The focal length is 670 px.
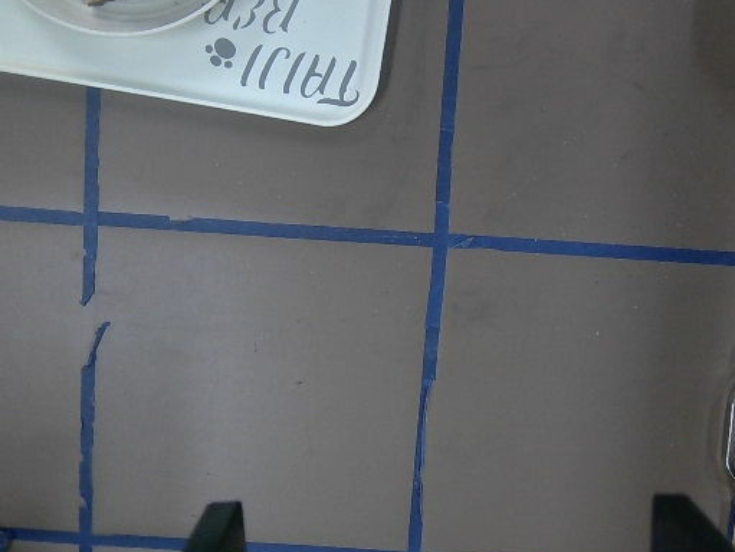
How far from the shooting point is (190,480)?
19.50 inches

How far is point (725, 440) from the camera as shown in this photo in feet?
1.571

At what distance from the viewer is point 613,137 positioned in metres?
0.455

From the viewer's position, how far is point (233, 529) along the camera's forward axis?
138 millimetres

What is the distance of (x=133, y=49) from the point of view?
458mm

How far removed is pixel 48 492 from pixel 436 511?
0.935 feet

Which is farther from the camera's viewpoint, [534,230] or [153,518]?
[153,518]

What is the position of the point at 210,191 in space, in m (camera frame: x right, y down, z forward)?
(-0.108, -0.058, 0.468)

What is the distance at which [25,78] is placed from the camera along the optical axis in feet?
1.521

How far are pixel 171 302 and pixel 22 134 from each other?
15.3cm

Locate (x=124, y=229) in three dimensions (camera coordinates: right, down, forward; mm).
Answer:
(-169, -33, 472)

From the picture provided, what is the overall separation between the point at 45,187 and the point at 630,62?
411mm

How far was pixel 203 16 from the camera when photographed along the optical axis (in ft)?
1.492

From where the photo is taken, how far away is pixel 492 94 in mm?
454

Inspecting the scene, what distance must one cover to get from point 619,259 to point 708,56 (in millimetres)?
150

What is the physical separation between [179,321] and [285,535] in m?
0.177

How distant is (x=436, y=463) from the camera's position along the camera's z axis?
48.9 cm

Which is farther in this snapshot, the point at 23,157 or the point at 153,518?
the point at 153,518

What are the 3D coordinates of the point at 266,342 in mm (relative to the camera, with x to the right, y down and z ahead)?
(-72, 48, 481)

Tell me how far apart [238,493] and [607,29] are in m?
0.419

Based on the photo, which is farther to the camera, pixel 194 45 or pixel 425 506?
pixel 425 506
